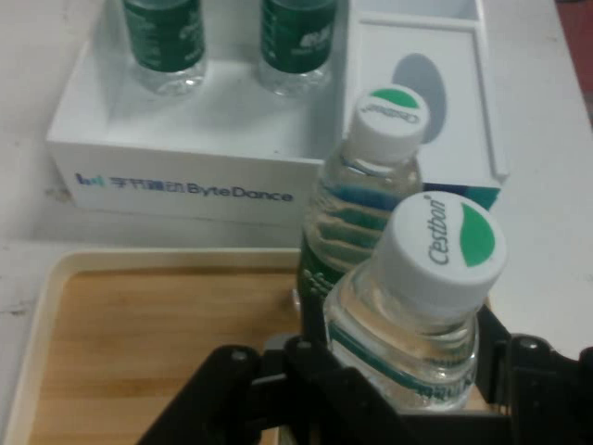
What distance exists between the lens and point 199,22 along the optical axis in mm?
445

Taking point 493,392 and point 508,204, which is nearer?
point 493,392

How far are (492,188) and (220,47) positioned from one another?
11.32 inches

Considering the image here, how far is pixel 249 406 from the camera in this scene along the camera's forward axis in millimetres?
129

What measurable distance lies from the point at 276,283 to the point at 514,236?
0.19 m

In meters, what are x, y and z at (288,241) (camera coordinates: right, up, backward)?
(-0.006, -0.015, -0.420)

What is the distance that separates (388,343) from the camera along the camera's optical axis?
159 mm

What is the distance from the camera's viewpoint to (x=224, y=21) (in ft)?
1.66

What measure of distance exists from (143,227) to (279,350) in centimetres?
30.2

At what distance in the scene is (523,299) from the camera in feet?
1.34

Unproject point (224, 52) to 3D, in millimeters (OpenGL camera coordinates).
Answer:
(-67, 156, -518)

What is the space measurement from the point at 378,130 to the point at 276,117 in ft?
0.87

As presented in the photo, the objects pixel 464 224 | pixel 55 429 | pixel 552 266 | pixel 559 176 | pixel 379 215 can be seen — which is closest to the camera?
pixel 464 224

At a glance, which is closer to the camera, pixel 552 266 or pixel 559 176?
pixel 552 266

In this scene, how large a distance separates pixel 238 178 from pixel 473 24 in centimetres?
22.2

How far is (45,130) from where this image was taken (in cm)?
46.2

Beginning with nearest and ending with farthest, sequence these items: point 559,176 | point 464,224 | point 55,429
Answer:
point 464,224 < point 55,429 < point 559,176

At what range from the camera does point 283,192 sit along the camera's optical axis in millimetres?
388

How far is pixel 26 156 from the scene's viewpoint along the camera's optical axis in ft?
1.47

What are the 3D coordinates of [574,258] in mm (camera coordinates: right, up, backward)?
(210, -28, -429)

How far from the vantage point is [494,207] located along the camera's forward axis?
0.45 metres

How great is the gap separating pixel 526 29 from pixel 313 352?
0.54m

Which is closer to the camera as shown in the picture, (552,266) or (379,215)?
(379,215)
